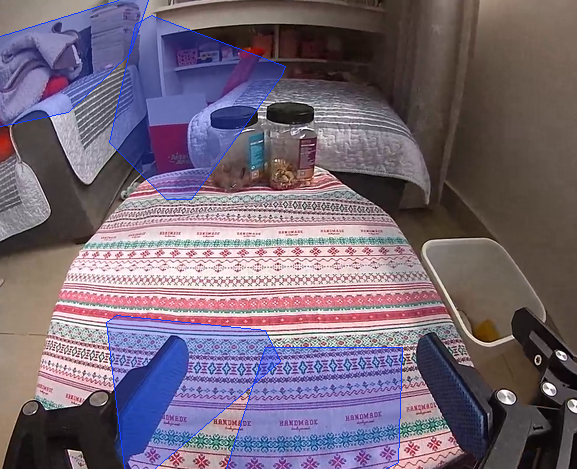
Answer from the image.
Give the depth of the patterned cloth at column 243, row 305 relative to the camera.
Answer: 37.0 cm
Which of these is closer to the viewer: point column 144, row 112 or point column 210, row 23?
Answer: Point column 210, row 23
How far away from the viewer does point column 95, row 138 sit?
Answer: 77.3 cm
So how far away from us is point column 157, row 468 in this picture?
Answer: 19.7 cm
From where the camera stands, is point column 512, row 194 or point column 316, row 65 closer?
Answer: Point column 512, row 194
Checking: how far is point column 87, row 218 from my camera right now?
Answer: 76.8 cm
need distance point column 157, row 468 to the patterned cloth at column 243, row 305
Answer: 24.0 cm
